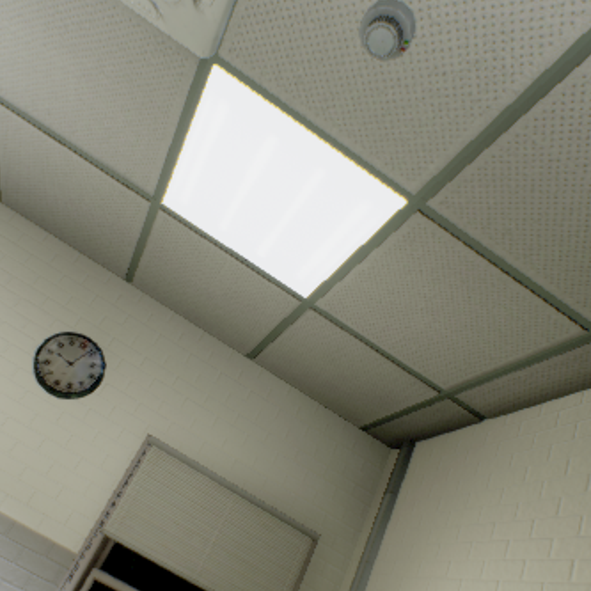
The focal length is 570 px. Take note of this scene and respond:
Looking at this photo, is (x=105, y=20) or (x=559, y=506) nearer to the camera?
(x=105, y=20)

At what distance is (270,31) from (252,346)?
2.18 meters

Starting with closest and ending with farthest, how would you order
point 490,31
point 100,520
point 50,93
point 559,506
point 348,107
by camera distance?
point 490,31 < point 348,107 < point 559,506 < point 50,93 < point 100,520

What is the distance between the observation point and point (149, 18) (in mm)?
2227

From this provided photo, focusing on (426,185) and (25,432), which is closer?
(426,185)

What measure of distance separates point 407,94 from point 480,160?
0.36 m

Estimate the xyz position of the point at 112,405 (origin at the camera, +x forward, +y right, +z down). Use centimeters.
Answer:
(352, -119, 73)

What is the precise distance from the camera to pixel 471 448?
3.41 meters

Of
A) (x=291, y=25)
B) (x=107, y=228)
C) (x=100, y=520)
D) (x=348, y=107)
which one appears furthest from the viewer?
(x=107, y=228)

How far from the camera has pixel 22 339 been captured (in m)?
3.46

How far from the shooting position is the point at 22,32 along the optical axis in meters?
2.59

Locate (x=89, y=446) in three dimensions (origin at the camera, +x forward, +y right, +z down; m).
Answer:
(3.35, -1.29, 0.95)

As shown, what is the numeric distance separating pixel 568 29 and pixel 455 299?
4.08 ft

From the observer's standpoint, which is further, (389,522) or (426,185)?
(389,522)

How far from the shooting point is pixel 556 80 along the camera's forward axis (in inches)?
76.2

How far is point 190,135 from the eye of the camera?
266 centimetres

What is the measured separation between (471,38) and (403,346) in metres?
1.69

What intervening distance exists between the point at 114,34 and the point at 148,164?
64cm

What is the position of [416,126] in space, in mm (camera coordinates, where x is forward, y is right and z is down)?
(2210, 422, -585)

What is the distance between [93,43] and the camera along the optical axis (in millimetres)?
2486

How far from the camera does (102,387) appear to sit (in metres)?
3.54

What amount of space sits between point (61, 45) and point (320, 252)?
4.85ft

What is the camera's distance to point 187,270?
3501 millimetres
